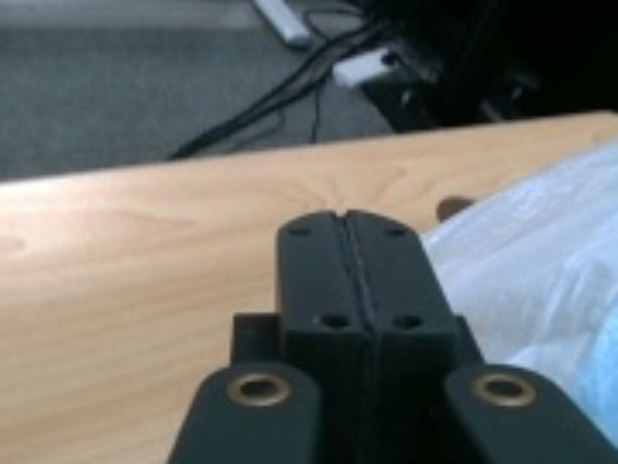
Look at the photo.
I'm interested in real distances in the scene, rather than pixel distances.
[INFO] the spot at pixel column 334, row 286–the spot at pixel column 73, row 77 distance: 1.50 m
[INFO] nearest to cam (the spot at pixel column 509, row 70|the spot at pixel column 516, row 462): the spot at pixel column 516, row 462
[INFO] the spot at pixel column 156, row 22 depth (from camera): 1.73 m
